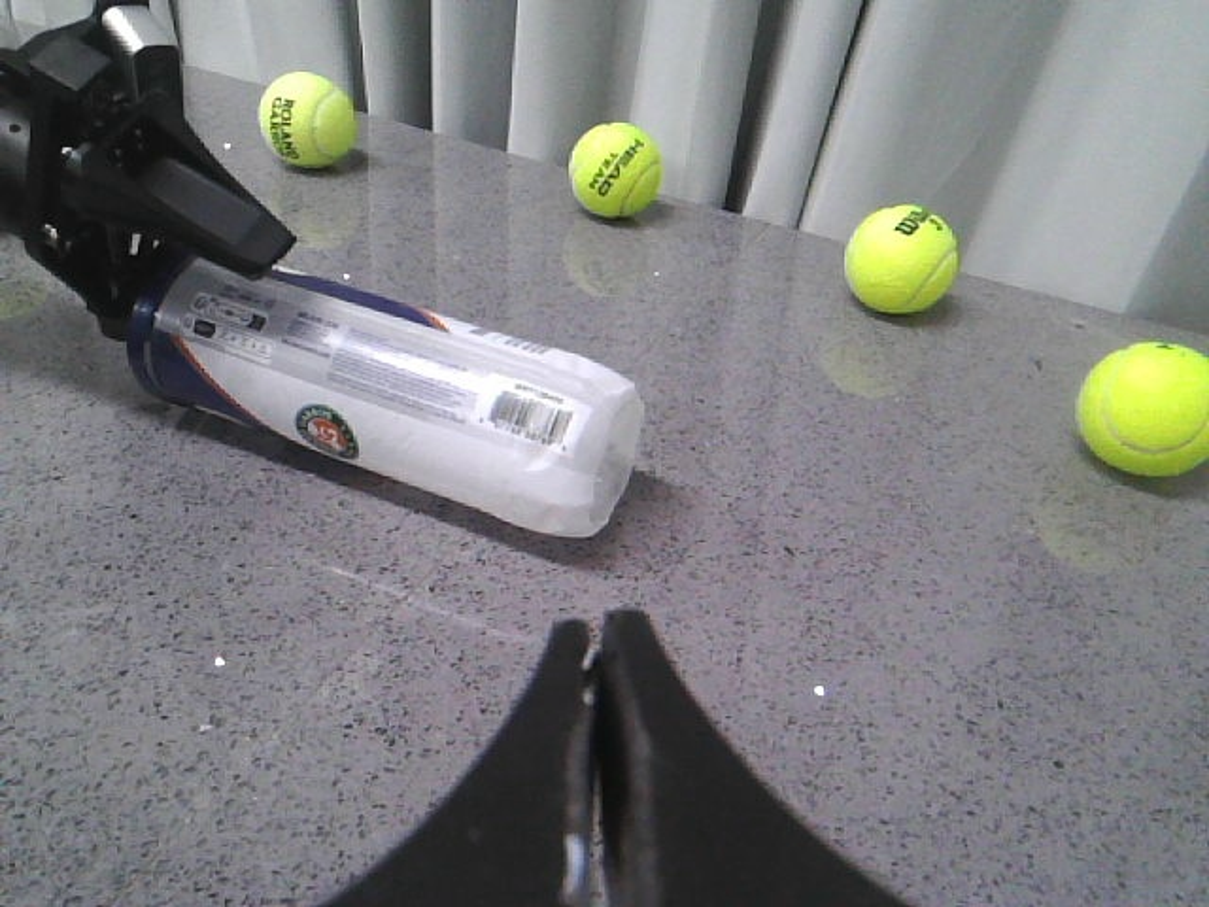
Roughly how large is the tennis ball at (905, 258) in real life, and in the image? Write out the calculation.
Actual span ≈ 6.7 cm
Edges: (845, 258), (958, 258)
Span in pixels = 958 - 845 = 113 px
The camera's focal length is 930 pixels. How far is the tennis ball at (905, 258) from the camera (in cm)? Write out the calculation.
Depth = focal length * actual span / span in pixels = 930 * 6.7 / 113 = 55.1 cm
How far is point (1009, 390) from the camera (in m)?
0.542
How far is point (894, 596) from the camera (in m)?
0.388
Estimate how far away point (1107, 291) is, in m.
0.651
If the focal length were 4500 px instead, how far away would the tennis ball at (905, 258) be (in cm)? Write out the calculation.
Depth = focal length * actual span / span in pixels = 4500 * 6.7 / 113 = 266.8 cm
